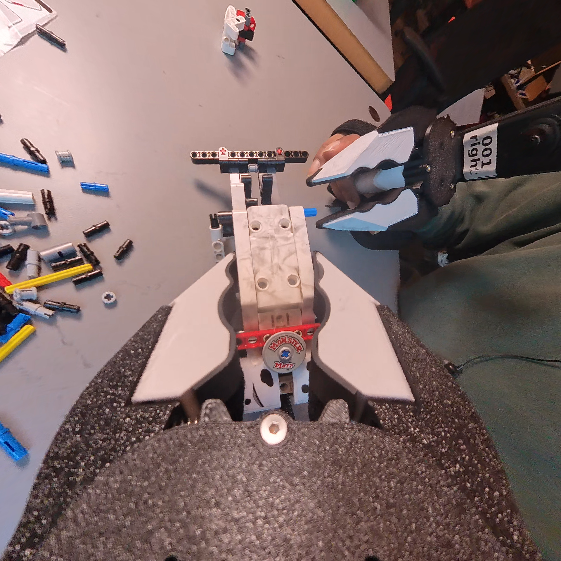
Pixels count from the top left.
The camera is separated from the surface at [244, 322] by 4.9 inches.
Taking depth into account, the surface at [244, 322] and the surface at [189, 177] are 6.3 inches apart.
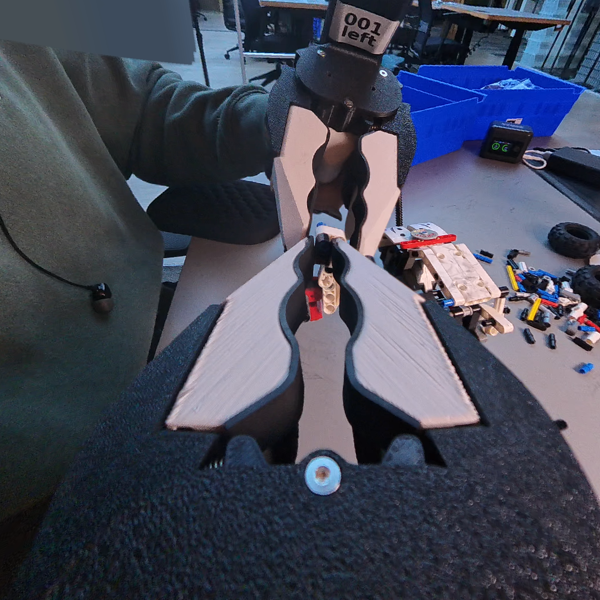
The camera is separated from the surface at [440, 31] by 127.5 inches.
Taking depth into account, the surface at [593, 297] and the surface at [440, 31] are 175.0 inches apart.
